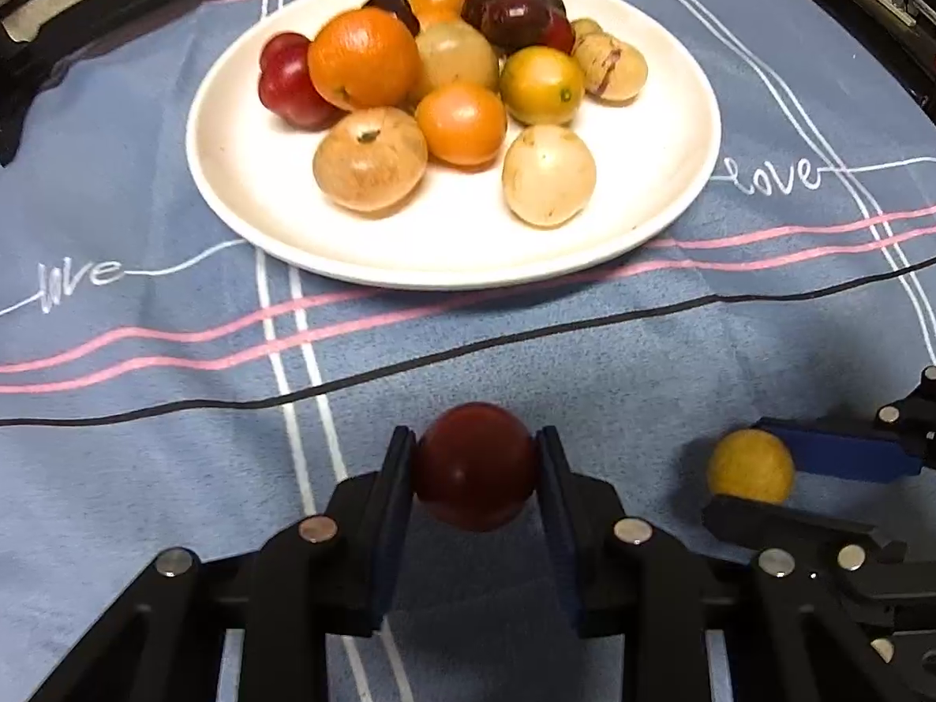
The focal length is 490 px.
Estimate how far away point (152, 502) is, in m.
0.139
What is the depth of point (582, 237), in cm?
18.2
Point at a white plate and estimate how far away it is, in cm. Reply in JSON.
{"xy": [237, 185], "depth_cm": 18.1}
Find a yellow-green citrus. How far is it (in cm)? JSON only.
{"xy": [540, 86], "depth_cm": 18.9}
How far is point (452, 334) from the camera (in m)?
0.173
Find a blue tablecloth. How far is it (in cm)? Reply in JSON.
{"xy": [78, 483], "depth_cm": 13.7}
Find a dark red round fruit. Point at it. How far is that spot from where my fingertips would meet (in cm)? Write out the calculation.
Where the fingertips would meet: at (471, 440), depth ≈ 13.1 cm
Dark red round fruit: at (477, 476), depth ≈ 10.4 cm
Forward = object depth - fingertip depth = 10.4 - 13.1 = -2.7 cm
Right of the fingertips ≈ 0.1 cm
Down from the fingertips ≈ 0.1 cm
Distance = √(forward² + right² + down²) = √((-2.7)² + 0.1² + 0.1²) = 2.7 cm
